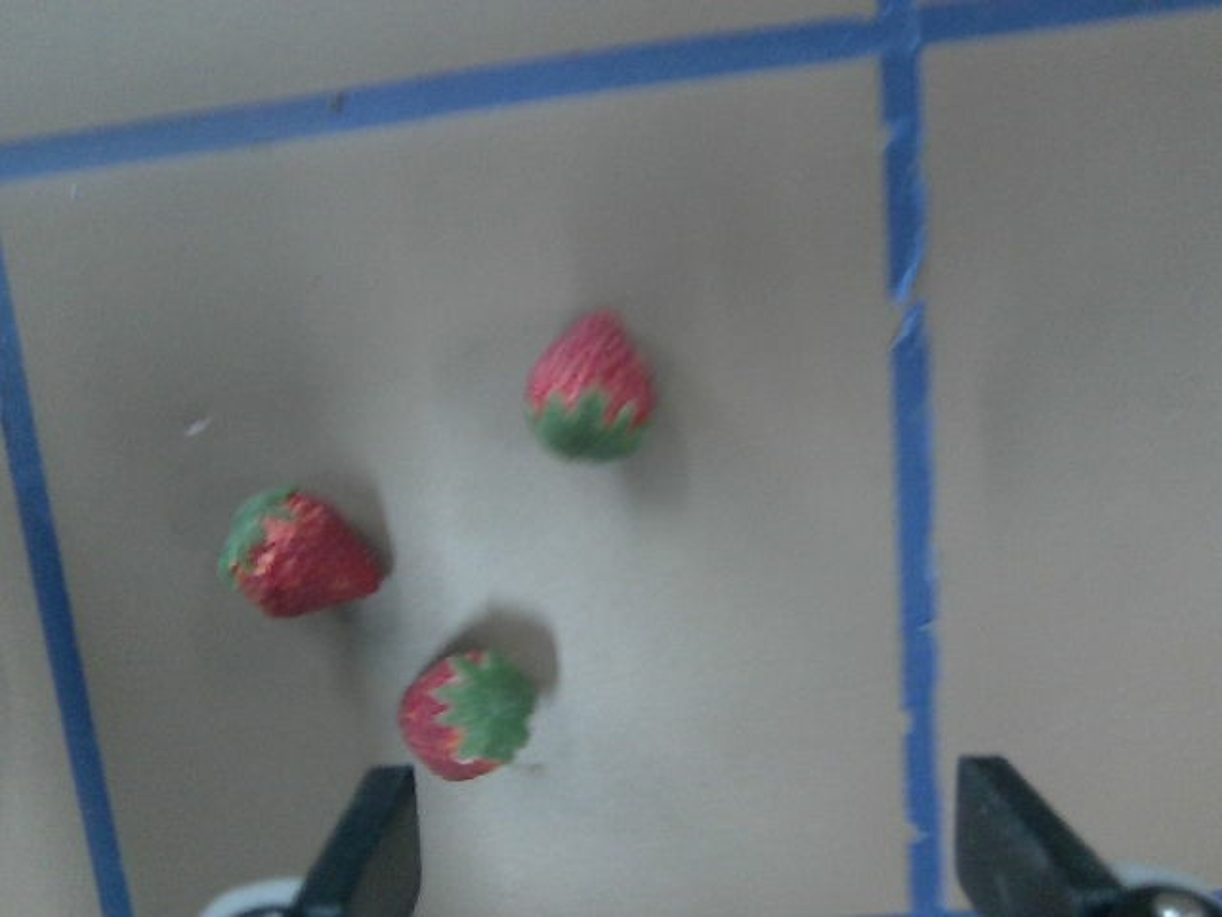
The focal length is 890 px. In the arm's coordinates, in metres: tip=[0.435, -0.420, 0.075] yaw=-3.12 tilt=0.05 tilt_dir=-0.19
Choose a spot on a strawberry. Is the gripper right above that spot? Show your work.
Strawberry: at (294, 558)
Where the gripper would land: (677, 647)
Error right in the image ≈ -0.092 m
Error up in the image ≈ 0.030 m
Image right, in the arm's axes = (cos(yaw), sin(yaw)) = (cos(-3.12), sin(-3.12)) = (-1.000, -0.022)
Image up, in the arm's axes = (-sin(yaw), cos(yaw)) = (0.022, -1.000)
Move = error right × image right + error up × image up = -0.092 × (-1.000, -0.022) + 0.030 × (0.022, -1.000) = (0.093, -0.028) m
New position = tip + move = (0.435, -0.420) + (0.093, -0.028) = (0.528, -0.448) m
Length of the move = √(0.093² + (-0.028)²) = 0.097 m
Lined up (within 0.02 m)? 0.097 ≥ 0.02, so no
